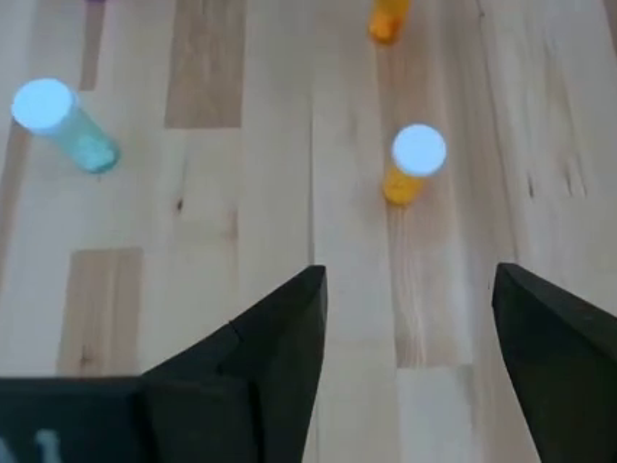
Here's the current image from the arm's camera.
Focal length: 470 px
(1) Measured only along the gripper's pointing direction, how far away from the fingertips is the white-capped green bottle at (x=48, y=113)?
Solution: 0.12 metres
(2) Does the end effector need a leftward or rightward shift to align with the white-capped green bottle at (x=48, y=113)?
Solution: left
